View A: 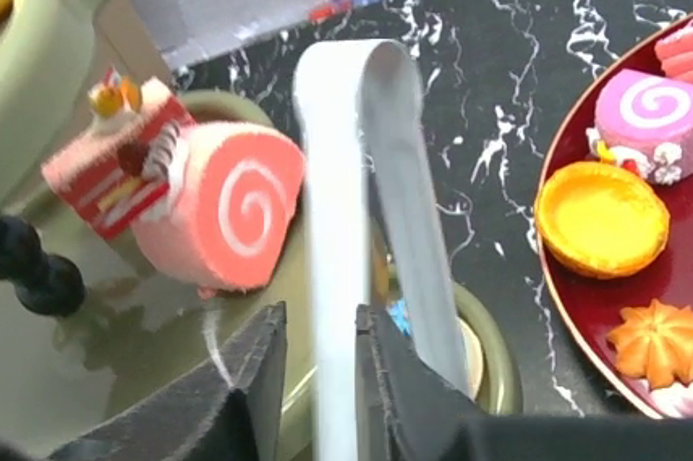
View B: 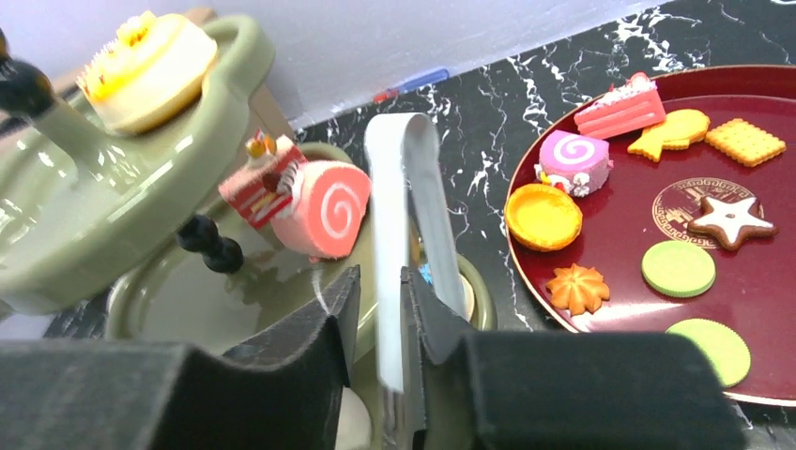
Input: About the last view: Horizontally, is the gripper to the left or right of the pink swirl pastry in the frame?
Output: left
